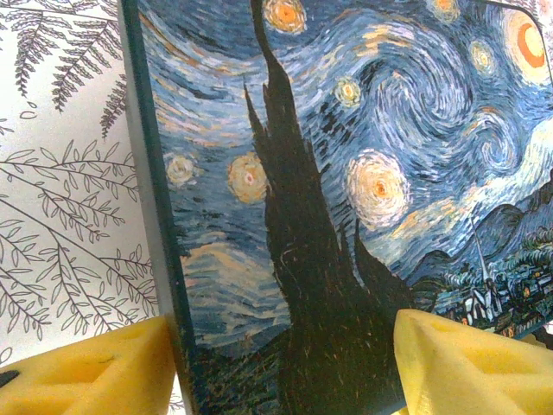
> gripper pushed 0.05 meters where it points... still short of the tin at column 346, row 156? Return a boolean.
False
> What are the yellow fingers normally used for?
gripping objects
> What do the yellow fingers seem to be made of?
flexible plastic or rubber
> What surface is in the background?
a white surface with a dark leaf pattern
